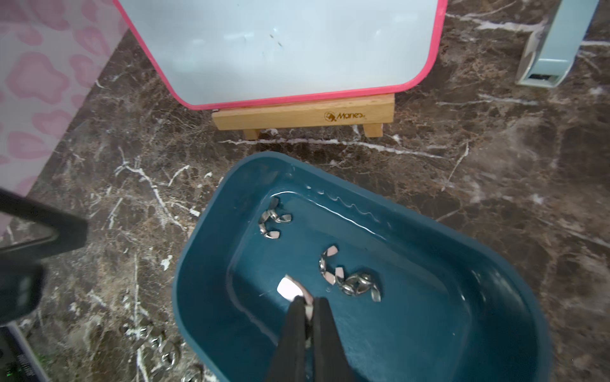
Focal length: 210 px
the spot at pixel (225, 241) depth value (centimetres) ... 23.2
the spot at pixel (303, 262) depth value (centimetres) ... 22.4
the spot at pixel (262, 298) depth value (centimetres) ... 22.6
